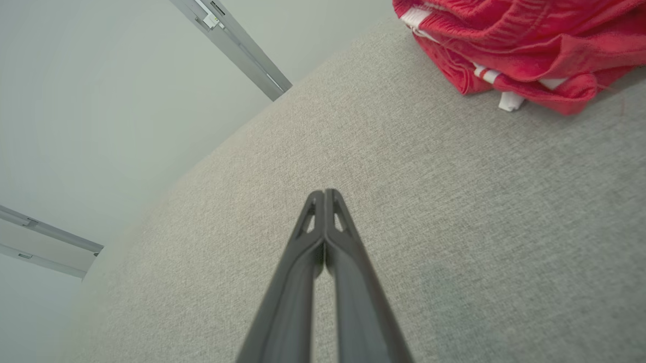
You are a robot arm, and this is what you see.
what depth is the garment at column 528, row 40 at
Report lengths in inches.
About 5.2 inches
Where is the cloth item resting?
On the grey fabric surface.
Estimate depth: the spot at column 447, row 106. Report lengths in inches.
About 7.7 inches
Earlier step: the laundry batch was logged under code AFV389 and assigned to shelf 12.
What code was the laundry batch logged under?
AFV389
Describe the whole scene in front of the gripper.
A dark two-fingered gripper points out over a broad surface covered in grey fabric. Some bunched red cloth with white trim lies toward the upper right. On the left are pale, smooth areas crossed by metal-looking strips.
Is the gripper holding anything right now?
No, it is empty.
